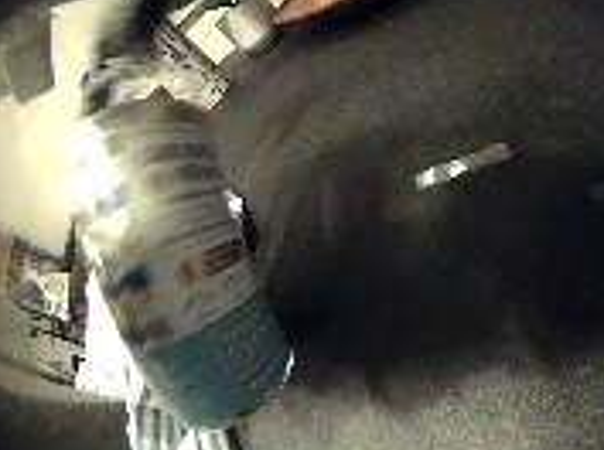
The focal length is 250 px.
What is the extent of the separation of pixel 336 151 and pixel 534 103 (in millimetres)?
128

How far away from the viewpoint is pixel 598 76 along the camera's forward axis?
0.201ft

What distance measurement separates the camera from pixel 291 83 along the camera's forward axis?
0.268 meters

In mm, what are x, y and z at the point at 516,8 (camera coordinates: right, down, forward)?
(153, -181, 112)

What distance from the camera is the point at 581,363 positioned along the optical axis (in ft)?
0.154

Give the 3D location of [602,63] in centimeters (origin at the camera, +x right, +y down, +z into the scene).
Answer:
(16.3, -10.0, 6.0)

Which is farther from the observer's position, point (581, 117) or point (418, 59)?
point (418, 59)

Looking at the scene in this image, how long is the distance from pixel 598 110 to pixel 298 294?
0.642 feet

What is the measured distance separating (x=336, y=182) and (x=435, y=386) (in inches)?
4.94

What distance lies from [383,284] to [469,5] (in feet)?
0.826

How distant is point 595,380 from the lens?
4.1 centimetres

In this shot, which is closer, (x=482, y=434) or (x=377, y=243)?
(x=482, y=434)

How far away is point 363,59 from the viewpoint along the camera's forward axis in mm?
202

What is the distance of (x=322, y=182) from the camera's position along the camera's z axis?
0.558ft

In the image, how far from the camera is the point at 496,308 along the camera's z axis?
0.077 m

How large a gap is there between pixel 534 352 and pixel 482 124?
11.5 centimetres

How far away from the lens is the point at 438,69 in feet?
0.461

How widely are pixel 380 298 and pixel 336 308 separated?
0.026 meters

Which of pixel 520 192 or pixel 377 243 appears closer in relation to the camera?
pixel 520 192

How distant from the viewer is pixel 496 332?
7.4cm

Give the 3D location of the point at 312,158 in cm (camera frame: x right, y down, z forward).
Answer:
(0.6, -4.8, 18.7)
